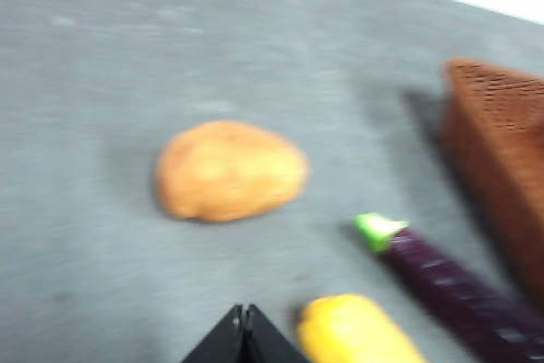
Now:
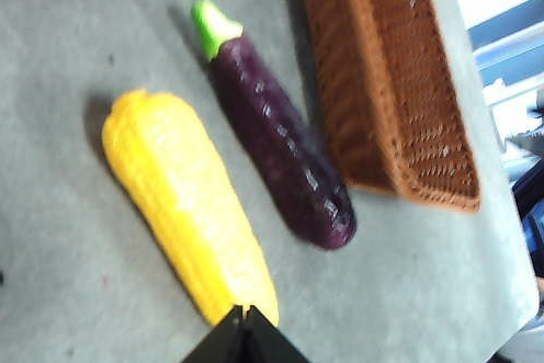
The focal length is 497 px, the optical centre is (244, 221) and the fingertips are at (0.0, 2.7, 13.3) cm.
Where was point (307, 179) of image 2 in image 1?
[501, 335]
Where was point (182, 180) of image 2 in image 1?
[368, 361]
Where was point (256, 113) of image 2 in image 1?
[432, 286]
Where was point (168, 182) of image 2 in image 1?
out of view
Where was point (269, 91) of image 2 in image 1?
[440, 265]
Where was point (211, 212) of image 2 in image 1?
out of view
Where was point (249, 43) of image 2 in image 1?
[415, 229]
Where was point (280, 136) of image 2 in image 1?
[462, 301]
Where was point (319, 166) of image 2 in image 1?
[514, 319]
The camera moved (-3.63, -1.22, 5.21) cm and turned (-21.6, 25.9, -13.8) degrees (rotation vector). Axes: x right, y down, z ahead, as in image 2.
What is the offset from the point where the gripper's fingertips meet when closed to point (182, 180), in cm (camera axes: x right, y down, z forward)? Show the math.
In image 1: (368, 361)
Lens distortion: small
Without the rotation = (368, 361) rotated by (21.6, -25.9, 13.8) degrees = (125, 166)
Parallax in x = 125 - 182 = -57 px
Pixels from centre = 125 - 244 = -119 px
Depth = (focal length * move right - pixels from centre * move ahead) / parallax = (497 * (-3.63) - (-119) * 5.21) / (-57) = (-1804.11 - (-619.99)) / (-57) = -1184.12 / (-57) = 20.8 cm
Right of the camera = (x - centre x) * depth / focal length = (182 - 244) * 20.8 / 497 = -2.6 cm
Down from the camera = (y - centre y) * depth / focal length = (180 - 221) * 20.8 / 497 = -1.7 cm
From the fingertips = (right, down, depth) - fingertips = (-2.6, -1.7, 20.8) - (0.0, 2.7, 13.3) = (-2.6, -4.4, 7.5) cm
If I closed now, would that point be between the fingertips? no
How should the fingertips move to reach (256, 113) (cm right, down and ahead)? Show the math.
In image 1: (432, 286)
Lens distortion: small
Without the rotation = (432, 286) rotated by (21.6, -25.9, 13.8) degrees = (202, 111)
Parallax in x = 202 - 256 = -54 px
Pixels from centre = 202 - 244 = -42 px
Depth = (focal length * move right - pixels from centre * move ahead) / parallax = (497 * (-3.63) - (-42) * 5.21) / (-54) = (-1804.11 - (-218.82)) / (-54) = -1585.29 / (-54) = 29.4 cm
Right of the camera = (x - centre x) * depth / focal length = (256 - 244) * 29.4 / 497 = 0.7 cm
Down from the camera = (y - centre y) * depth / focal length = (113 - 221) * 29.4 / 497 = -6.4 cm
From the fingertips = (right, down, depth) - fingertips = (0.7, -6.4, 29.4) - (0.0, 2.7, 13.3) = (0.7, -9.1, 16.1) cm
If I closed now, would that point be between the fingertips? no
